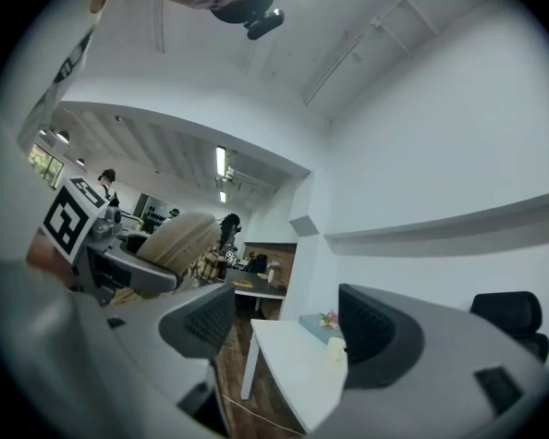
the surface at x=395, y=266 depth (from camera) = 65.5 centimetres
the surface at x=290, y=205 depth (from camera) = 231.2 centimetres
the surface at x=308, y=308 depth (from camera) = 105.0 centimetres
the surface at x=228, y=319 depth (from camera) = 7.9 centimetres
the surface at x=287, y=202 depth (from camera) = 249.5 centimetres
